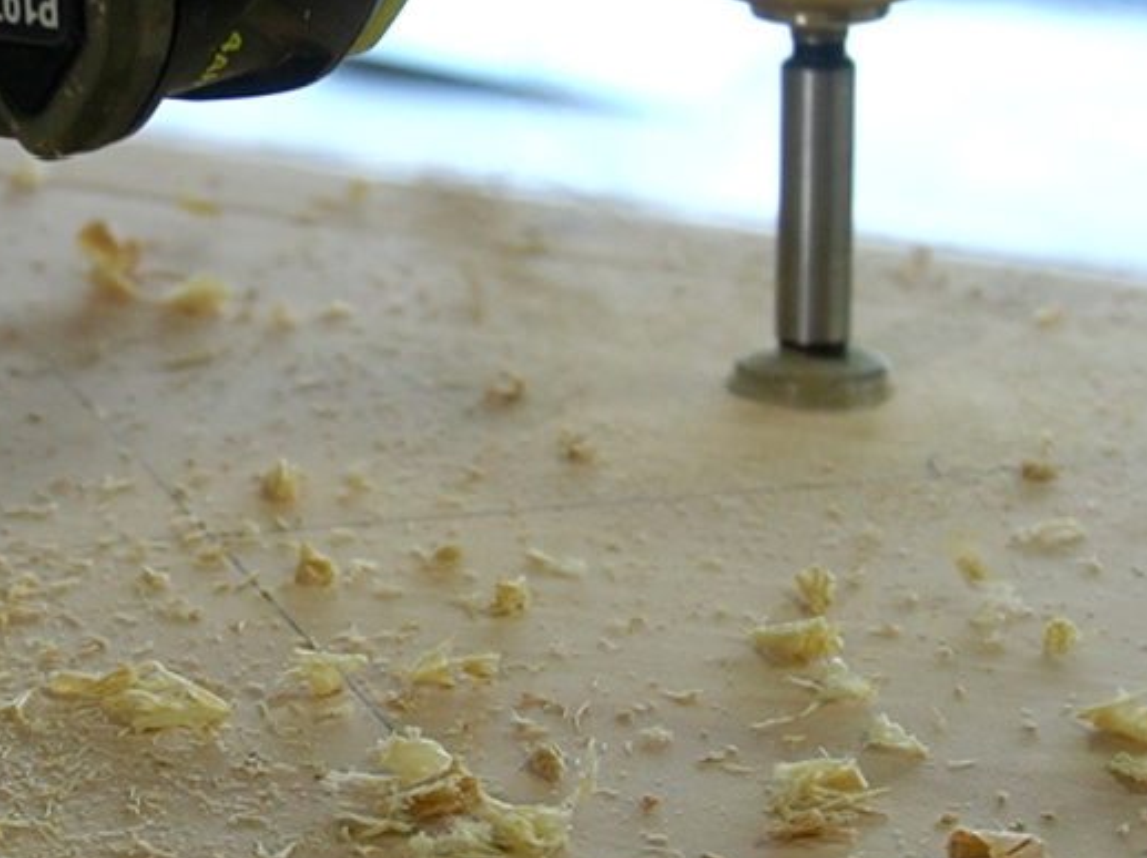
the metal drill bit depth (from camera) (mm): 566
